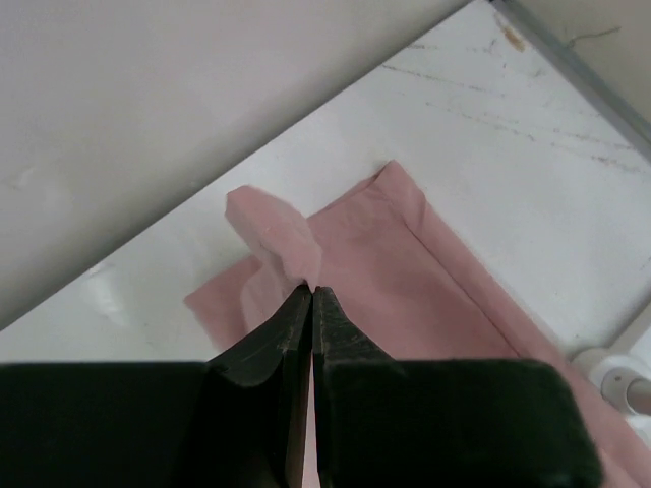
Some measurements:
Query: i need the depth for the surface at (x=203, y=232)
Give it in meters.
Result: 0.358 m
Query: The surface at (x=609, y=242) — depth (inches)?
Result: 13.2 in
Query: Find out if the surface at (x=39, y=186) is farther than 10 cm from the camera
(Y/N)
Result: Y
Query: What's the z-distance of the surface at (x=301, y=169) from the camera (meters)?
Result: 0.364 m
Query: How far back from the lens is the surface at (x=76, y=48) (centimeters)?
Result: 20.2 cm
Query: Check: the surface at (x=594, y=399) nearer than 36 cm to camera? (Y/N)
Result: Y
